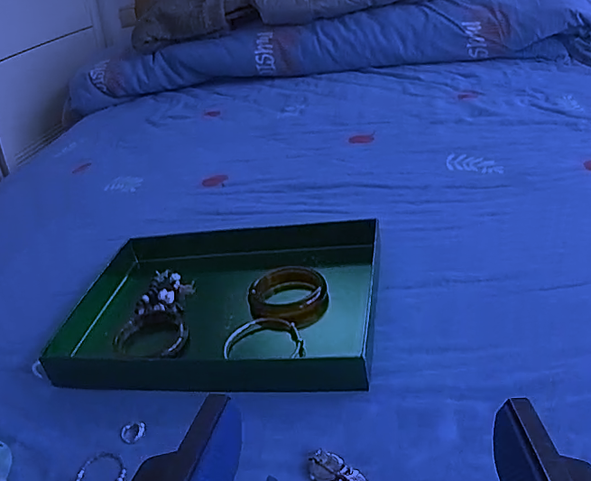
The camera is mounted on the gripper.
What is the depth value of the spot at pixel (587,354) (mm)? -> Roughly 390 millimeters
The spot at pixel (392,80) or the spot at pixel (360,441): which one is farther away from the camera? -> The spot at pixel (392,80)
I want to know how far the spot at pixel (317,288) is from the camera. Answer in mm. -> Roughly 516 millimeters
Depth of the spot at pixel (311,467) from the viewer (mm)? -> Roughly 353 millimeters
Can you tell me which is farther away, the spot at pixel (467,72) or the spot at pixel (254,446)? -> The spot at pixel (467,72)
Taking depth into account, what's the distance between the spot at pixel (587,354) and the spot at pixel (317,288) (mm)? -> Roughly 249 millimeters
